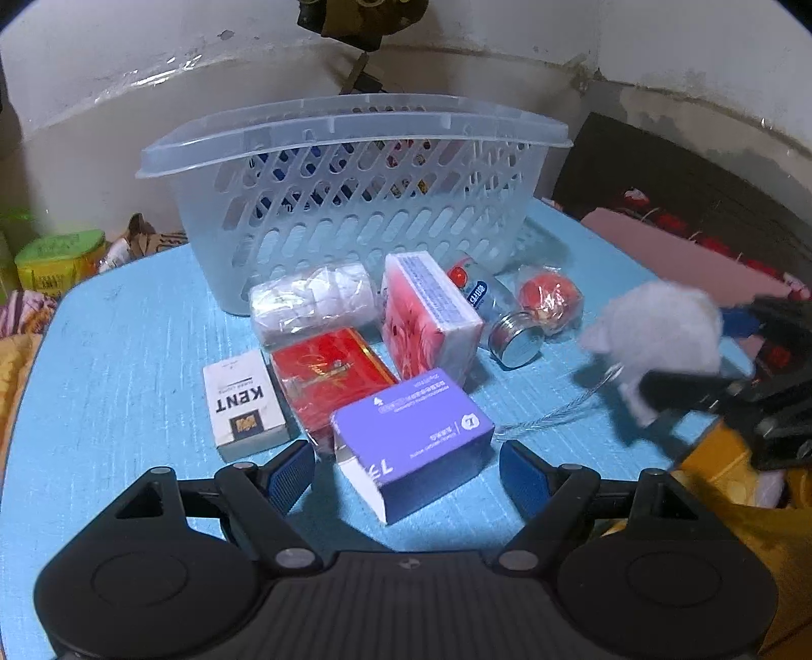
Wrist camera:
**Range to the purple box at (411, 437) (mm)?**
140 millimeters

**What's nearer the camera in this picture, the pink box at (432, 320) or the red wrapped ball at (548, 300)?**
the pink box

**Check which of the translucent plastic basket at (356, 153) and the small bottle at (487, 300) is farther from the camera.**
the small bottle

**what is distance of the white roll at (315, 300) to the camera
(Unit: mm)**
203 millimeters

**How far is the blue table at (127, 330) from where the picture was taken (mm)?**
240 millimeters

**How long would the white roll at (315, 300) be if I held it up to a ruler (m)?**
0.070 meters

